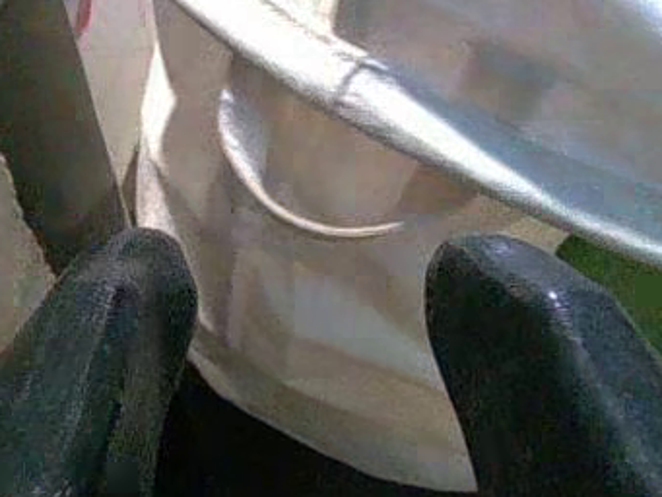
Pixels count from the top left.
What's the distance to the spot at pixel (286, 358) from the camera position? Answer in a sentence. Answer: It's roughly 14.3 inches from the lens.
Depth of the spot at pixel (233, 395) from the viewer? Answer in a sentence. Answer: The spot at pixel (233, 395) sits about 16.9 inches away.
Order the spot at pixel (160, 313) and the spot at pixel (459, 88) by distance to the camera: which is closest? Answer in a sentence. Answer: The spot at pixel (160, 313) sits closer.
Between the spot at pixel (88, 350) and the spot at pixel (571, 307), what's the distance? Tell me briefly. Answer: Looks like 1.8 inches.
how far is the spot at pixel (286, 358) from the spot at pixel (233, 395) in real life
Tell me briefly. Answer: Looks like 3.1 inches.
